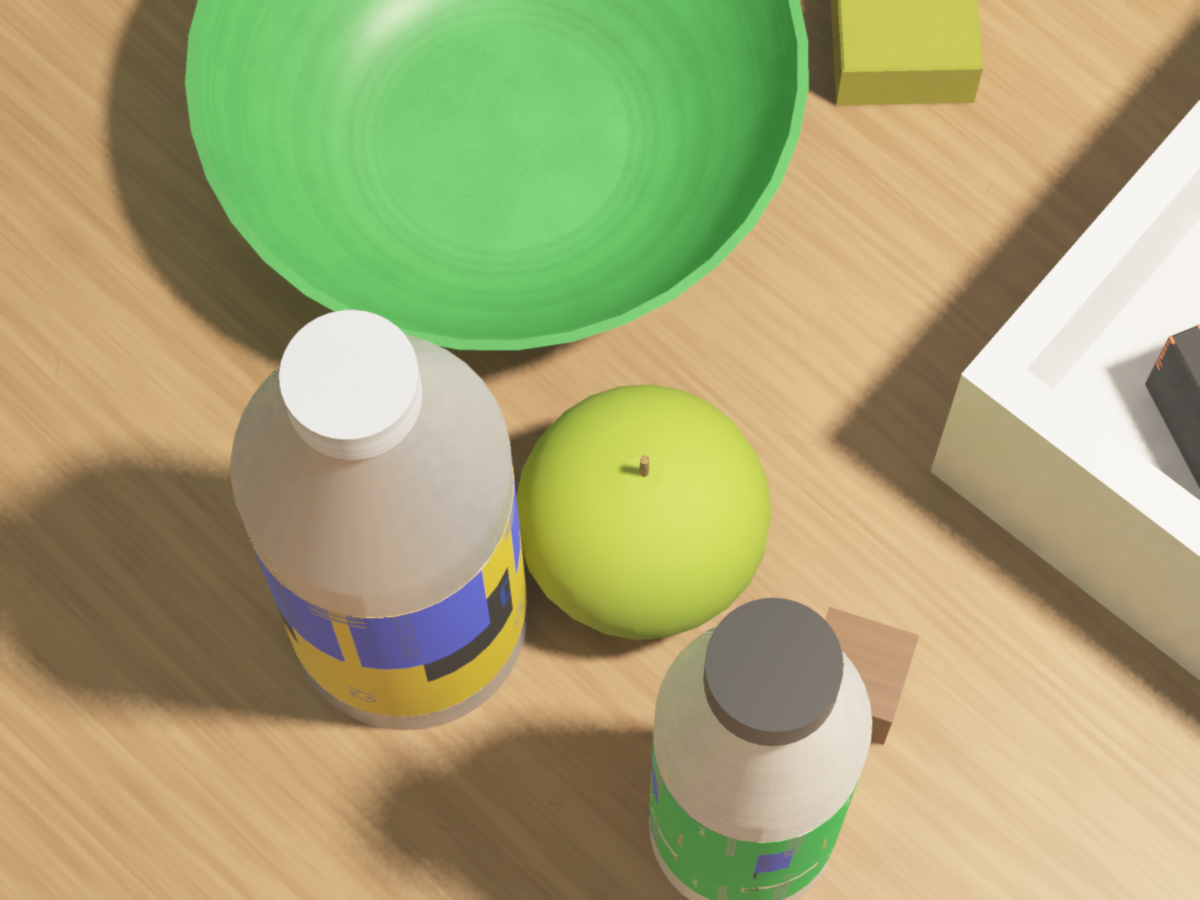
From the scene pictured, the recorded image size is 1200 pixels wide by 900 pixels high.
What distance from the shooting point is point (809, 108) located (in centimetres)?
81.6

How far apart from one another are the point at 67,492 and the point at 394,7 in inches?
6.90

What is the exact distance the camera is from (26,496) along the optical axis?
0.776m

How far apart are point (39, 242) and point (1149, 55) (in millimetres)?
335

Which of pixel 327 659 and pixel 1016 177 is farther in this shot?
pixel 1016 177

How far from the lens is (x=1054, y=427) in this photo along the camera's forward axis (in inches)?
27.59

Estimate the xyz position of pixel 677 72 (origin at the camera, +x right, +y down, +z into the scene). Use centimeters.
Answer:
(2.3, -11.2, 80.9)

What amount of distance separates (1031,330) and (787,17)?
4.93 inches

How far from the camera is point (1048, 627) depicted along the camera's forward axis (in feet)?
2.495

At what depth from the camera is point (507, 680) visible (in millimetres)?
756

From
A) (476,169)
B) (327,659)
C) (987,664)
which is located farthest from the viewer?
(476,169)

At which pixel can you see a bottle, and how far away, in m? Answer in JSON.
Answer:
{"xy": [385, 521], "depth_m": 0.618}

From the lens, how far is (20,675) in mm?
758

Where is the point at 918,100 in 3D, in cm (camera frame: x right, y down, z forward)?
(9.5, -10.4, 81.3)

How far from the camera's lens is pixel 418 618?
0.655m

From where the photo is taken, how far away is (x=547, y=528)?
0.717 metres

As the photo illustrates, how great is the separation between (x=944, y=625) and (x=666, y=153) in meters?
0.162

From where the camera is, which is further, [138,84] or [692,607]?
[138,84]
